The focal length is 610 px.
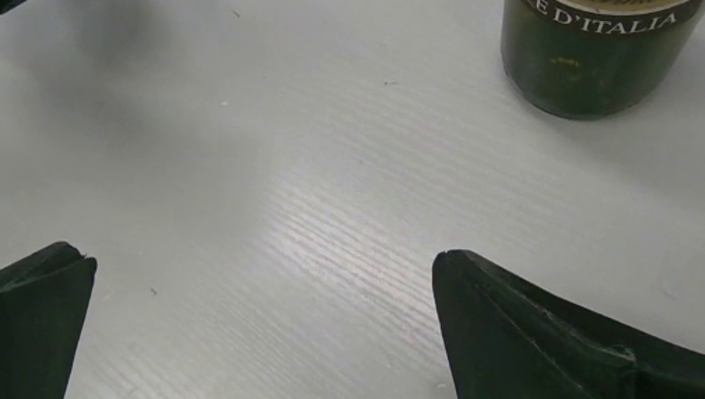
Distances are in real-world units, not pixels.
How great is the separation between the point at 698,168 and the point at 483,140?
0.09m

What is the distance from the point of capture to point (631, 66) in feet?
0.83

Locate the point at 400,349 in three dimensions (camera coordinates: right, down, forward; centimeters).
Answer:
(2.0, 6.6, 27.4)

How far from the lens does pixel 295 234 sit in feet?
0.98

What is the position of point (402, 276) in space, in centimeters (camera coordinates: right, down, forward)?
(2.2, 3.5, 28.5)

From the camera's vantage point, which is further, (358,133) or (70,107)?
(70,107)

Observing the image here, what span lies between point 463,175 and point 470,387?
0.574 ft

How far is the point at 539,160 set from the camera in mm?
294

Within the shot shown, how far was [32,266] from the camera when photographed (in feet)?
0.37

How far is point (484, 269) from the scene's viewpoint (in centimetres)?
13.0

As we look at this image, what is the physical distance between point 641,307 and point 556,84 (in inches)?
3.91

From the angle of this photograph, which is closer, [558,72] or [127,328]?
[558,72]

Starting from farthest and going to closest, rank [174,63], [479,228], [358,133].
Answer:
[174,63] → [358,133] → [479,228]

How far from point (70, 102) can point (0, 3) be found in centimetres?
6.9

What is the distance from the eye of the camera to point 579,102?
283 millimetres

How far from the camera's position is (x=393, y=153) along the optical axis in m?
0.31

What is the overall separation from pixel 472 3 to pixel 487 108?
0.209 ft

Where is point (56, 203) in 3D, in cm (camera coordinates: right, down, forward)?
(-17.0, 0.3, 32.7)

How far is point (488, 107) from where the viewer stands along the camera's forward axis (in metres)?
0.31

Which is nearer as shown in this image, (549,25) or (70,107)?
(549,25)

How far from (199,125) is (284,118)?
50 millimetres

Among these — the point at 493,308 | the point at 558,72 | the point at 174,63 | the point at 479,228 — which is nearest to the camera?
the point at 493,308

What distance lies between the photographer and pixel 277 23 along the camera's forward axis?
13.63 inches
